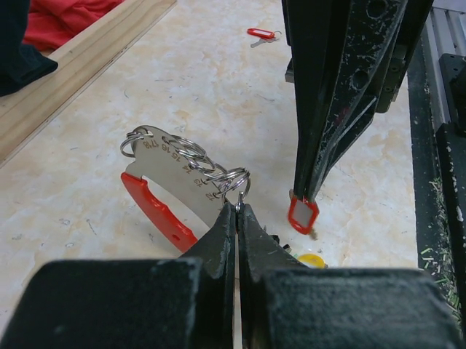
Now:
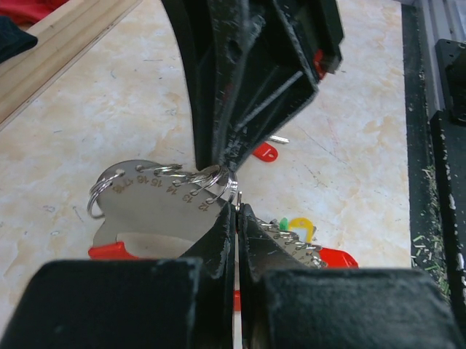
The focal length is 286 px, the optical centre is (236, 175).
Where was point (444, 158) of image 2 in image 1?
[451, 170]
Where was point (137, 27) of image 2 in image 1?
[149, 49]
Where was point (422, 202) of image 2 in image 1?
[429, 214]
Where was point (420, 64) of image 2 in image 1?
[425, 78]
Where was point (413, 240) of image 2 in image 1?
[420, 252]
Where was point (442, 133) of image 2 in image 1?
[448, 145]
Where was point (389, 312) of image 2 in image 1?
on the gripper
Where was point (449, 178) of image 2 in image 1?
[456, 190]
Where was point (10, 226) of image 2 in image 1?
[28, 238]
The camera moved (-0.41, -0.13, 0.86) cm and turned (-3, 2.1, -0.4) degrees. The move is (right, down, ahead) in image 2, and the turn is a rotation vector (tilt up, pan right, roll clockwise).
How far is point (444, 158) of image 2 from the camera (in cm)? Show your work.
In image 1: (451, 170)
Lens distortion: small
Corrected for the turn = (451, 170) rotated by (3, -2.1, 0.4) degrees = (436, 157)
Disparity in x = 436 - 444 = -8 px, too small to triangulate
Depth: about 31.8 cm
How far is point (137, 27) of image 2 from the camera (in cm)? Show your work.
In image 1: (149, 49)
Lens distortion: small
Corrected for the turn = (149, 49) rotated by (3, -2.1, 0.4) degrees = (136, 28)
Disparity in x = 136 - 137 = -1 px, too small to triangulate
Depth: about 41.3 cm
